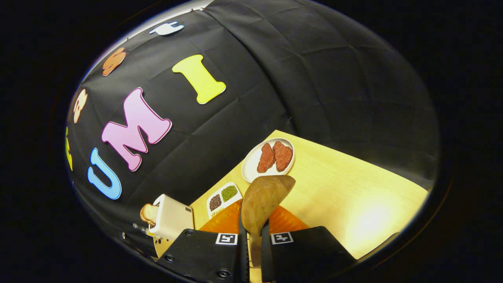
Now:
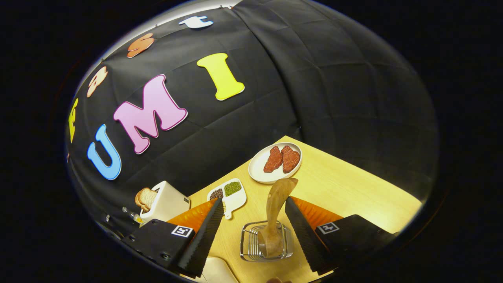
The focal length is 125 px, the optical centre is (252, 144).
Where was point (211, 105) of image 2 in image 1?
[194, 110]
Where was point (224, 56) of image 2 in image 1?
[200, 57]
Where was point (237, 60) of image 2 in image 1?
[214, 60]
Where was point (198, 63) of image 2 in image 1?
[173, 69]
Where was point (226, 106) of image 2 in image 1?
[209, 109]
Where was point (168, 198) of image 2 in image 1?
[170, 210]
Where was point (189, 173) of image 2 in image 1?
[186, 181]
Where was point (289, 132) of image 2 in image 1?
[279, 125]
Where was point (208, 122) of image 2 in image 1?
[194, 128]
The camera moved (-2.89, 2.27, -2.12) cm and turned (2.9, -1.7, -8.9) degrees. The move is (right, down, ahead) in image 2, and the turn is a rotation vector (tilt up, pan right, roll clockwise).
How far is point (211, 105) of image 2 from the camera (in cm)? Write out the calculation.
Same point in image 1: (194, 110)
Lens distortion: too large to triangulate
Depth by eye ≈ 57.2 cm
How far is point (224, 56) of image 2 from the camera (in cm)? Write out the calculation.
Same point in image 1: (200, 57)
Lens distortion: too large to triangulate
Depth by eye ≈ 52.5 cm
